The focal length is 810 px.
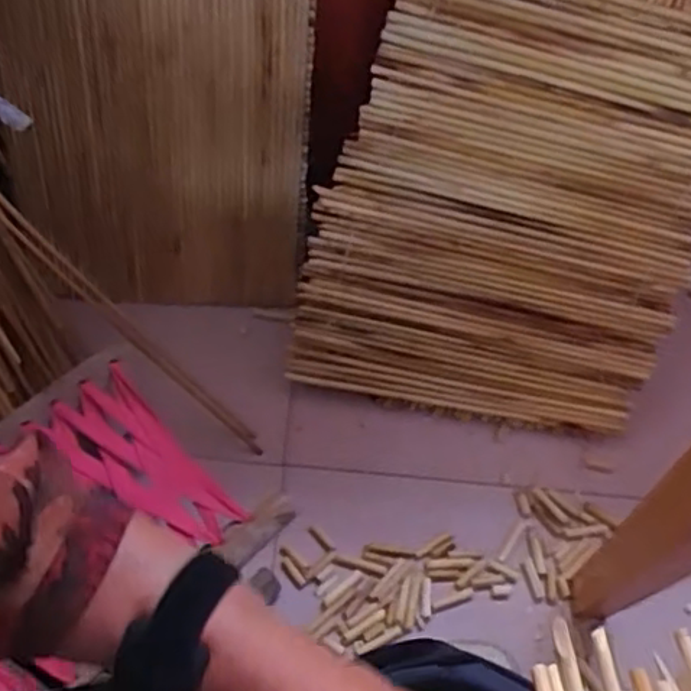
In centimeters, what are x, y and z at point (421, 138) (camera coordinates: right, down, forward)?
(8.2, -22.5, 86.0)

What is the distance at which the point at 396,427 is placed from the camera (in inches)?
39.13

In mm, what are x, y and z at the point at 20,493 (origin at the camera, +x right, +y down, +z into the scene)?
(-132, 60, 331)

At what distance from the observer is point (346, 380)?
989mm

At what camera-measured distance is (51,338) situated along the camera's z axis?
0.861 meters

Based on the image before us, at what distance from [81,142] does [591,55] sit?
1.946ft

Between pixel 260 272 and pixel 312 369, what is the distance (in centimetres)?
15.3

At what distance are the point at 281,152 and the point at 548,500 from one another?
1.699ft

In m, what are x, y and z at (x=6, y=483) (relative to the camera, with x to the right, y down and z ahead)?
(-0.137, 0.055, 0.327)

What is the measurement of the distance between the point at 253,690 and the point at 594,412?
72.7cm

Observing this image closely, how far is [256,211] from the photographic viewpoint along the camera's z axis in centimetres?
100.3

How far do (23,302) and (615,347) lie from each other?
656 mm

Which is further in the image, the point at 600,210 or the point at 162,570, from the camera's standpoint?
the point at 600,210

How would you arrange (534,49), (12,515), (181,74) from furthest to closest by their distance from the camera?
(181,74) > (534,49) > (12,515)

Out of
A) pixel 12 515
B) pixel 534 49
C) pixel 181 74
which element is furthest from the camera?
pixel 181 74

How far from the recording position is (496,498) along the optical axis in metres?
0.952

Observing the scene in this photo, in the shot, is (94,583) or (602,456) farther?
(602,456)

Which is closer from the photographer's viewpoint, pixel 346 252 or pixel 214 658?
pixel 214 658

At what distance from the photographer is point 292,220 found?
1009 mm

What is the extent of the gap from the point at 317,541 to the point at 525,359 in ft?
1.044

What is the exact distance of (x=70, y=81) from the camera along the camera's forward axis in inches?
35.67

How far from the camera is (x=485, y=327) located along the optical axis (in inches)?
37.18

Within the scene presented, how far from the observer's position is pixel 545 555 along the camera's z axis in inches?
36.07
